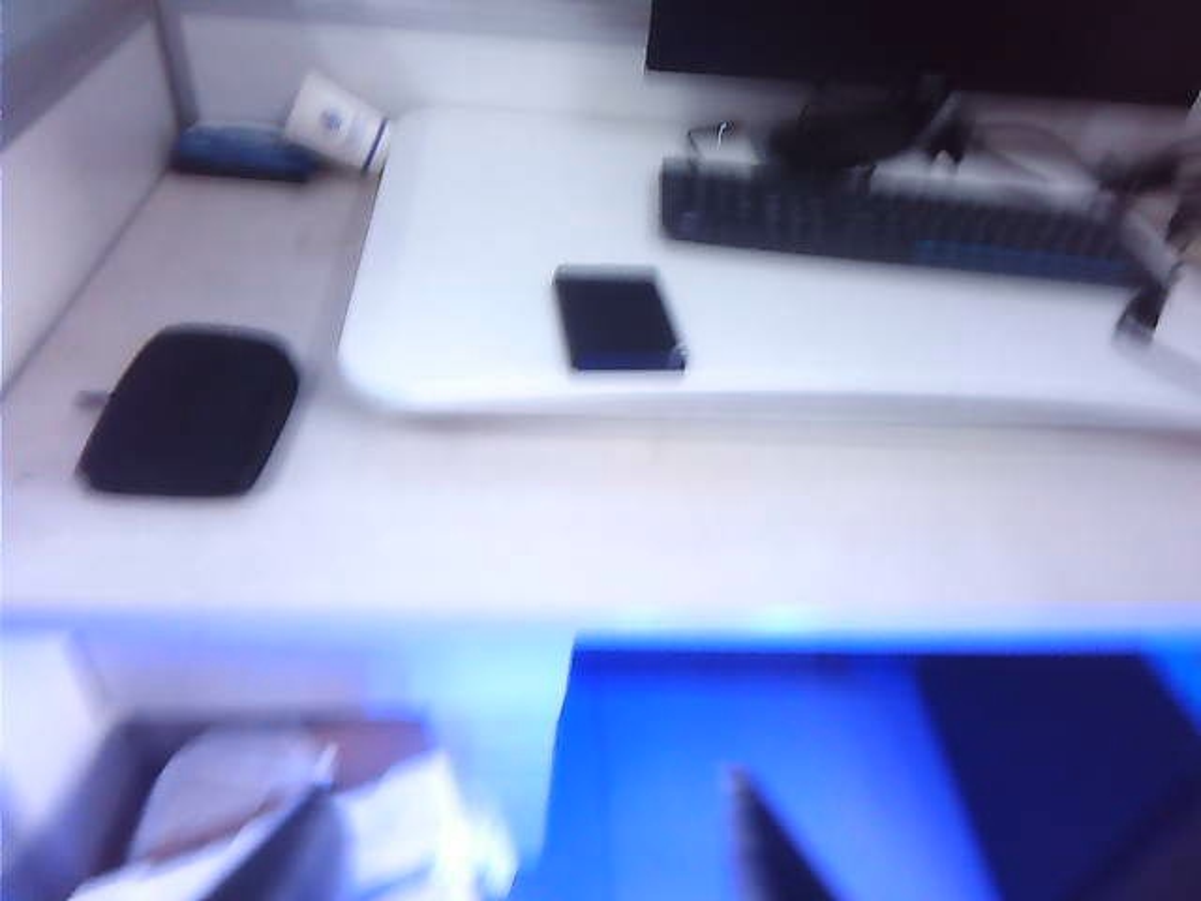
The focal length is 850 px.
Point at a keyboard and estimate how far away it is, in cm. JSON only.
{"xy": [760, 207], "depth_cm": 74.2}
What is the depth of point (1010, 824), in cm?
113.9
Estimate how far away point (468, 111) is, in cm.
88.5
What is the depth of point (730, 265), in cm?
70.3
